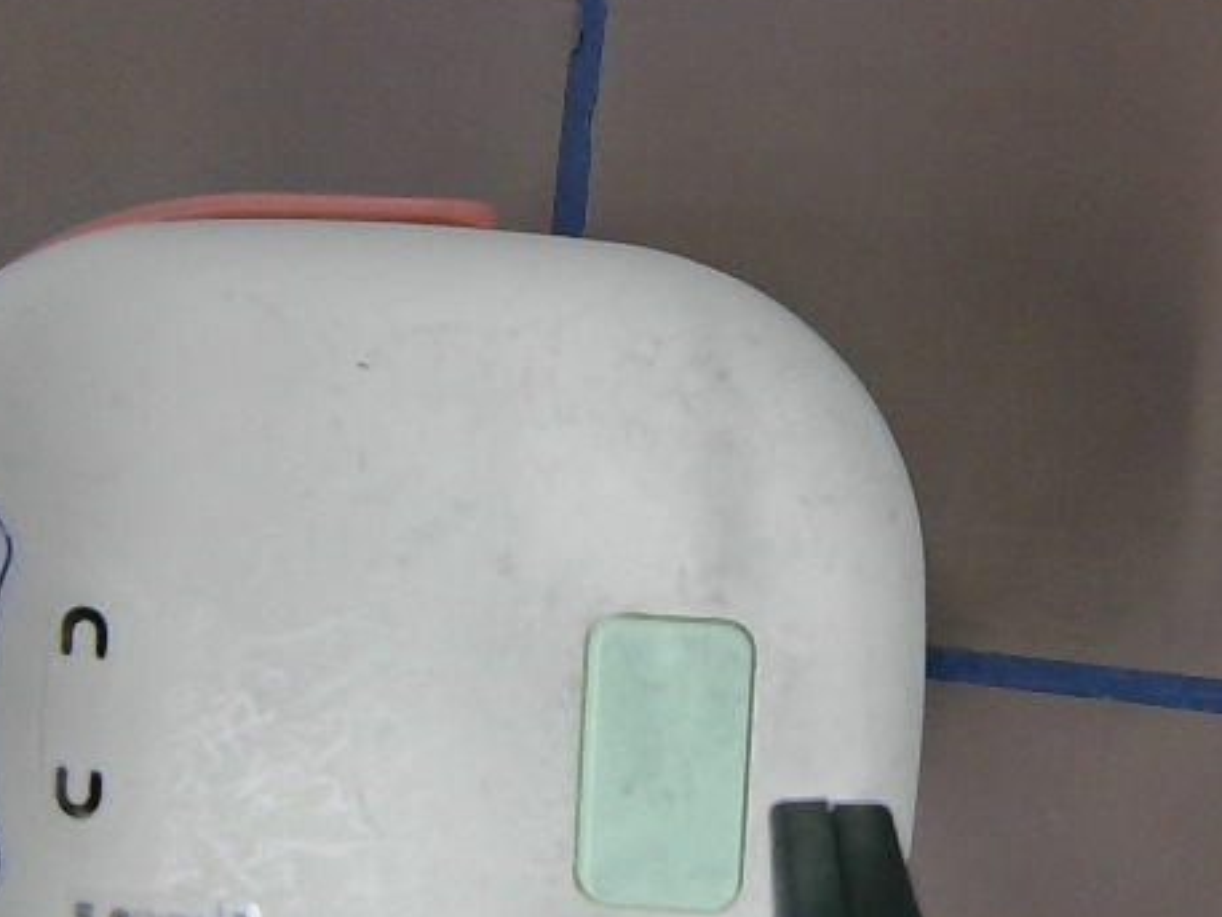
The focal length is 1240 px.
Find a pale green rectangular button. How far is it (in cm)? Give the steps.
Pixel: (664, 763)
Edge pixels: (656, 908), (672, 620)
Span in pixels = √((672 - 656)² + (908 - 620)²) = 288 px
Physical span ≈ 4.4 cm
Distance = focal length · physical span / span in pixels = 1240 · 4.4 / 288 = 18.9 cm
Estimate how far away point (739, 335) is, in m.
0.194
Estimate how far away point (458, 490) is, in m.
0.190
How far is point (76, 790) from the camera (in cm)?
19.5
